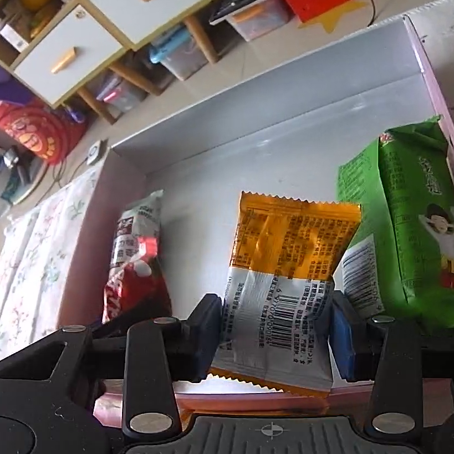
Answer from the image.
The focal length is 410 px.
### what depth is the green packet at pixel column 409, row 264 at
Tell me briefly.
The camera is 13.8 cm from the green packet at pixel column 409, row 264.

### Looking at this picture, how long is the orange packet at pixel column 289, row 246? Tell me briefly.
Somewhere around 6.1 cm.

### Before the grasp: does the orange packet at pixel column 289, row 246 fit within a 2 cm grip aperture?
no

### What's the z-distance of the orange packet at pixel column 289, row 246 from the camera? Tell me briefly.
It's about 13.2 cm away.

